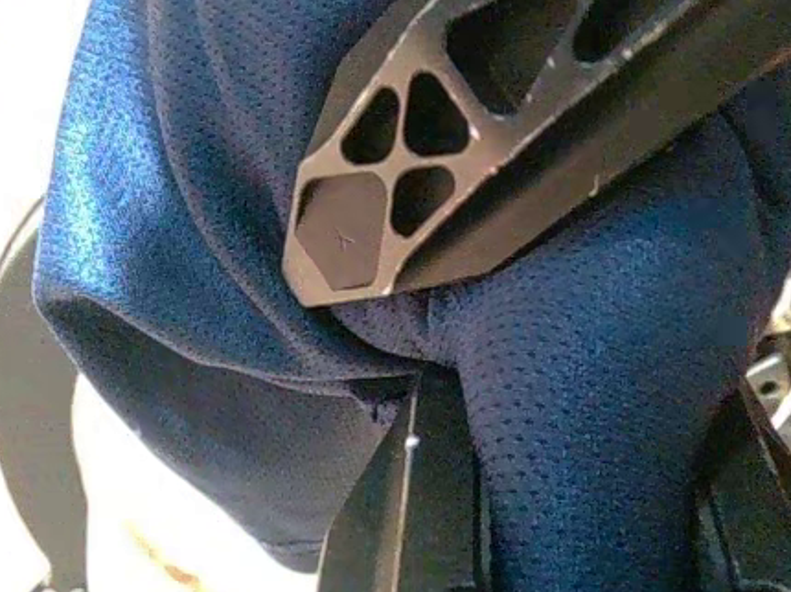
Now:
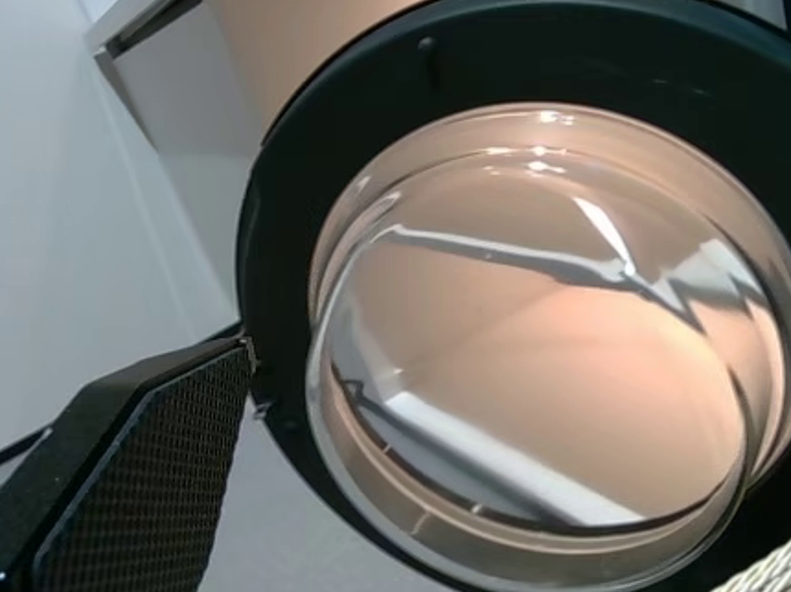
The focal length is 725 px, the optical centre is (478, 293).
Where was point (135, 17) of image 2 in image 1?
out of view
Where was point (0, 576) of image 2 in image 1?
on the gripper
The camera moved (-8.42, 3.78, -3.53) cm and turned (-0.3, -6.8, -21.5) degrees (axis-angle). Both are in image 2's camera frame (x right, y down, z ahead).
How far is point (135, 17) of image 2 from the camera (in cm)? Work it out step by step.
In image 1: out of view, so can't triangulate
Estimated depth ~ 117.1 cm
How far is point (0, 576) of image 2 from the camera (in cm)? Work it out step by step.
In image 1: it moves with the camera, so can't triangulate
Estimated depth ~ 5.8 cm
